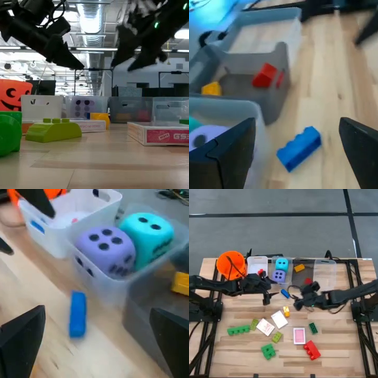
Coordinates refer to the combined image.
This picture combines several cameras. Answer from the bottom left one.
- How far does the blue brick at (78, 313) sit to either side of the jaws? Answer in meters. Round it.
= left: 0.02
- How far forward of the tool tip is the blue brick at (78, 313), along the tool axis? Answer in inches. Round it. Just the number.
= 5
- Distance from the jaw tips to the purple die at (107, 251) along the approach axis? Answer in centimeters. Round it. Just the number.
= 16
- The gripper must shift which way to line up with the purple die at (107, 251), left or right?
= right
